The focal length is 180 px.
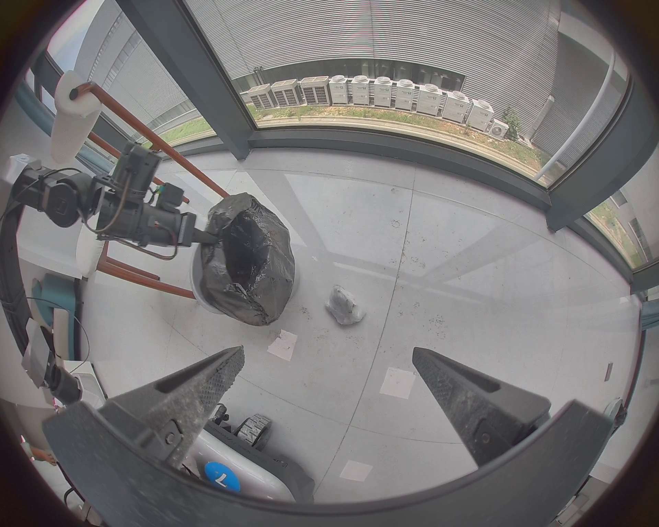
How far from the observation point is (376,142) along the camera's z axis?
22.98 inches

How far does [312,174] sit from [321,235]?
0.891 feet

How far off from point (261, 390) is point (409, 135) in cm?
105.6

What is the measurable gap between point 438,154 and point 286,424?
1.064 metres

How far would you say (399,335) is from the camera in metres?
0.465

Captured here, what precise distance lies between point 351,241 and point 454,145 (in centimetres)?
56.4

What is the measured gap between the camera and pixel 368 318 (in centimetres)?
49.2

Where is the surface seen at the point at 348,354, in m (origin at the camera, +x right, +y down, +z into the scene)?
(0.055, 0.258, 0.476)

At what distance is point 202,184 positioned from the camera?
30.76 inches

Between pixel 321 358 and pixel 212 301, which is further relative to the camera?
pixel 321 358

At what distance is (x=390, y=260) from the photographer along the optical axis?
523 millimetres

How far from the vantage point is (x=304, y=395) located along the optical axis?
18.19 inches

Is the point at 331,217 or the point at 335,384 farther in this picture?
the point at 331,217

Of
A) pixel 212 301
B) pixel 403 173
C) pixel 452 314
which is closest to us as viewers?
pixel 212 301

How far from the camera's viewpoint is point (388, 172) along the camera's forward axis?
0.601 metres

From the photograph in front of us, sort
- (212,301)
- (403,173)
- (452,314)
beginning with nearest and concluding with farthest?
1. (212,301)
2. (452,314)
3. (403,173)

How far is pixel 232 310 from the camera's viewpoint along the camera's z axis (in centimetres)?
31.8

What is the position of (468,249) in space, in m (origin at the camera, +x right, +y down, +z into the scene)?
(0.449, -0.047, 0.482)

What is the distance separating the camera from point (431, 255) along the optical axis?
50.3 cm

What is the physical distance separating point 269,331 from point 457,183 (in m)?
0.845

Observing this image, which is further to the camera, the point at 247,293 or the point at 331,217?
the point at 331,217

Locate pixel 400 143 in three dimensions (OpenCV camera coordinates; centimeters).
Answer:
(26.9, -45.6, 56.5)

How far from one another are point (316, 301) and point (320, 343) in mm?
126
